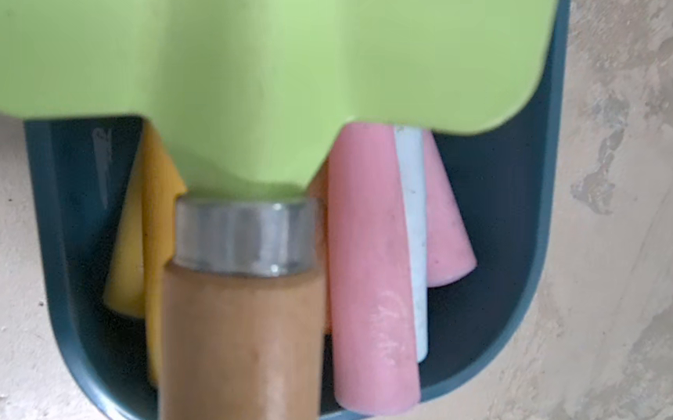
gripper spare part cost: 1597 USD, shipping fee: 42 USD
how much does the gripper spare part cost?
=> The gripper spare part costs 1597 USD.
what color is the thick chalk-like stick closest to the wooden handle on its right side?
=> It's pink.
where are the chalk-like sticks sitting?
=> in the dark teal container
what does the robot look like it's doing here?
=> It seems to be picking up or placing a wooden-handled tool at a container of chalk-like sticks.
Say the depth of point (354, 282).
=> around 0.159 m
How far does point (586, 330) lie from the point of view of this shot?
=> around 0.322 m
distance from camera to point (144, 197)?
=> around 0.154 m
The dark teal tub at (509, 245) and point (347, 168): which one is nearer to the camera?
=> point (347, 168)
